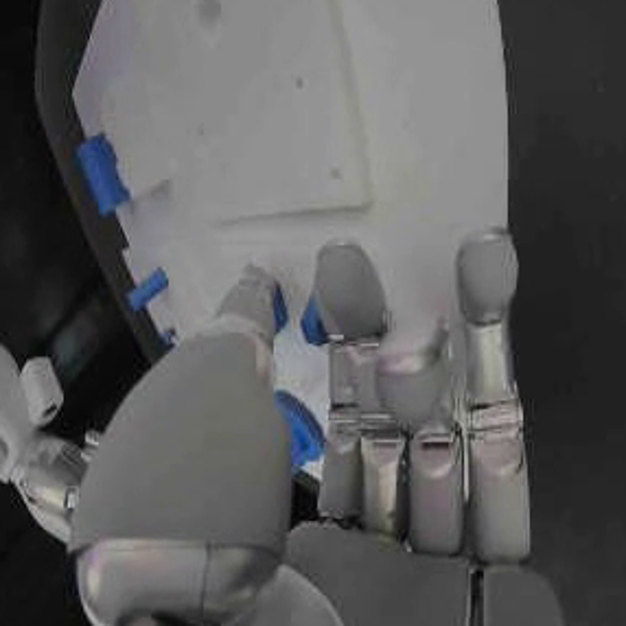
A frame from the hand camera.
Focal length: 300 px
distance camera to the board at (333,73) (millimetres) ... 95
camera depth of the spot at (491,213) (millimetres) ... 91
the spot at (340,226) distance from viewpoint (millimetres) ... 131
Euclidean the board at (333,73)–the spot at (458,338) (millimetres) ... 96
